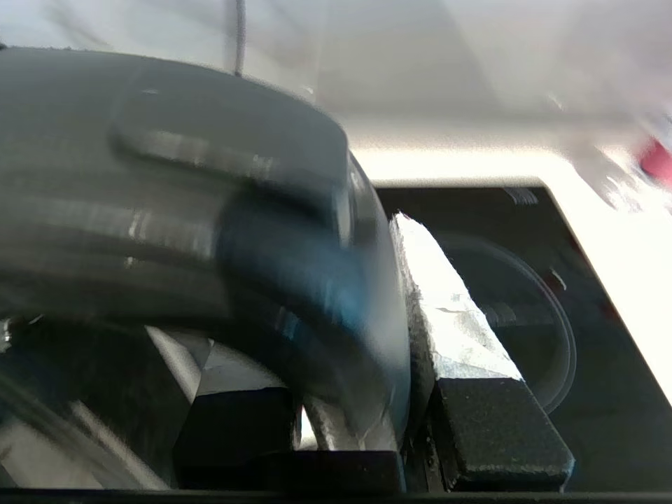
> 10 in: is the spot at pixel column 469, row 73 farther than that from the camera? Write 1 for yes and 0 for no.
1
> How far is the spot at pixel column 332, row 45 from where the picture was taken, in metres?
~0.462 m.
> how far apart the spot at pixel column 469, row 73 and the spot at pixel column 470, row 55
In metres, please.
~0.024 m.
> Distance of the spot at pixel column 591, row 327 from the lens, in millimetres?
~465 mm.
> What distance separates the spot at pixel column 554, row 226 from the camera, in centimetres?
~54.5 cm.
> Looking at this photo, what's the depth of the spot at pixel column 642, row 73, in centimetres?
~56.5 cm.
